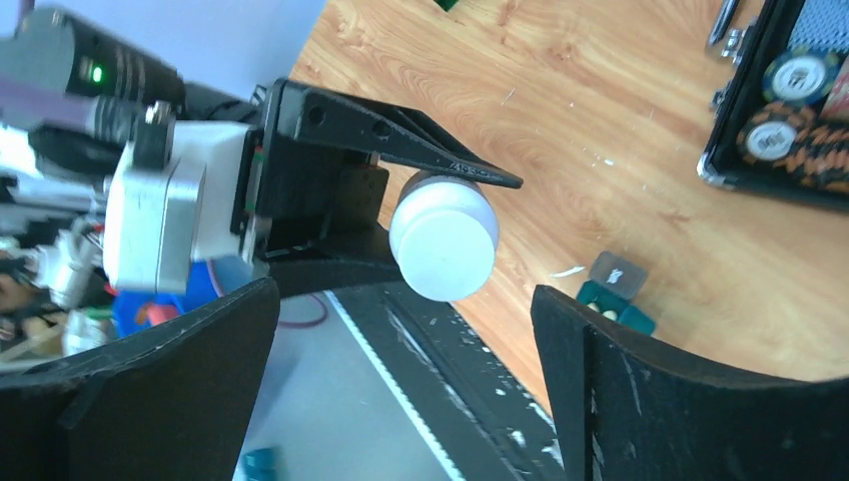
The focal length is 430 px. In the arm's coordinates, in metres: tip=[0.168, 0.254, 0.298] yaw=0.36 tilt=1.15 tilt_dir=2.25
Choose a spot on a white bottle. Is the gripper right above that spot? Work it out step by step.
White bottle: pixel (444, 227)
Where the gripper would land: (604, 301)
Gap right in the image ≈ 0.003 m
Gap up in the image ≈ 0.025 m
Image right, in the arm's axes = (cos(yaw), sin(yaw)) = (cos(0.36), sin(0.36)) = (0.936, 0.352)
Image up, in the arm's axes = (-sin(yaw), cos(yaw)) = (-0.352, 0.936)
Move = gap right * image right + gap up * image up = 0.003 * (0.936, 0.352) + 0.025 * (-0.352, 0.936) = (-0.006, 0.024) m
New position = tip + move = (0.168, 0.254) + (-0.006, 0.024) = (0.162, 0.278) m
Distance to move = sqrt((-0.006)^2 + 0.024^2) = 0.025 m
Lined up (within 0.02 m)? 0.025 >= 0.02, so no
